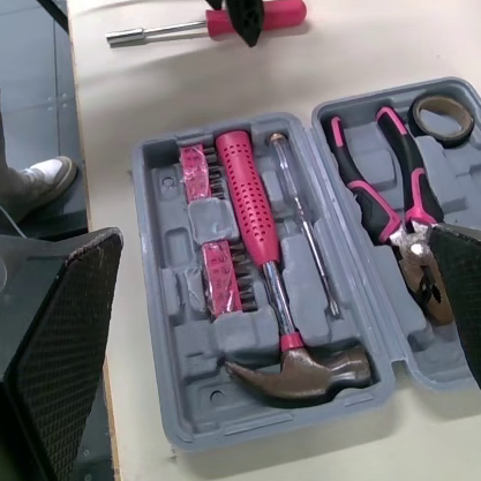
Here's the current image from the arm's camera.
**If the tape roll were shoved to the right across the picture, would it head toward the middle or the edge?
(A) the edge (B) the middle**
A

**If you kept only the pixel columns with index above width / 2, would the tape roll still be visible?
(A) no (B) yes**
B

